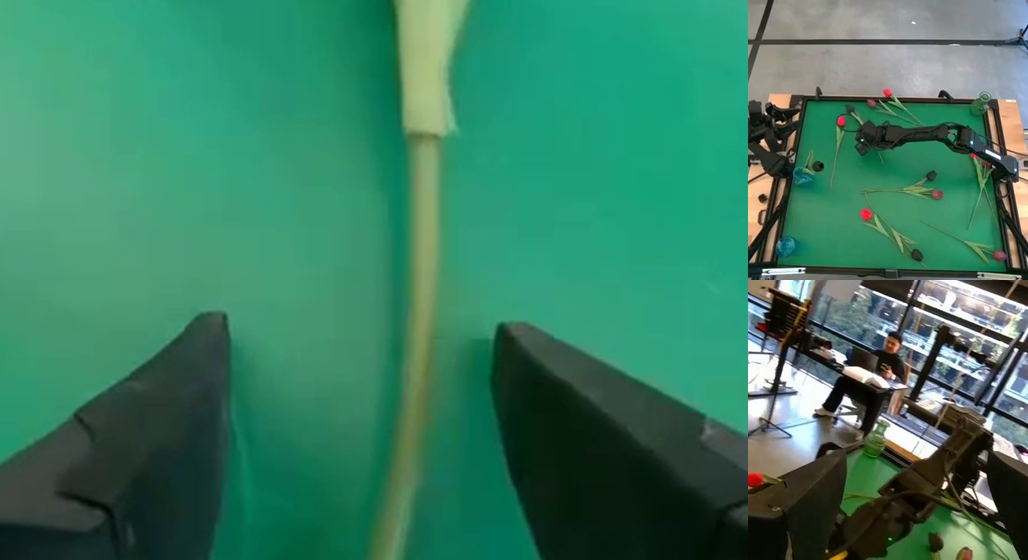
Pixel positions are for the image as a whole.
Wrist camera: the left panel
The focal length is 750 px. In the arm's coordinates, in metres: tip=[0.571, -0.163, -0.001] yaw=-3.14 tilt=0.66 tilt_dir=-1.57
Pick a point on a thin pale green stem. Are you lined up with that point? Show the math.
Thin pale green stem: pixel (421, 312)
Where the gripper would land if lowered vertically: (365, 358)
Offset right in the image ≈ 0.007 m
Offset up in the image ≈ 0.005 m
Image right, in the arm's axes = (cos(yaw), sin(yaw)) = (cos(-3.14), sin(-3.14)) = (-1.000, -0.002)
Image up, in the arm's axes = (-sin(yaw), cos(yaw)) = (0.002, -1.000)
Move = offset right · image right + offset up · image up = 0.007 · (-1.000, -0.002) + 0.005 · (0.002, -1.000) = (-0.007, -0.005) m
Target = tip + move = (0.571, -0.163) + (-0.007, -0.005) = (0.564, -0.168) m
Distance to move = √((-0.007)² + (-0.005)²) = 0.009 m
Lined up (within 0.02 m)? 0.009 < 0.02, so yes
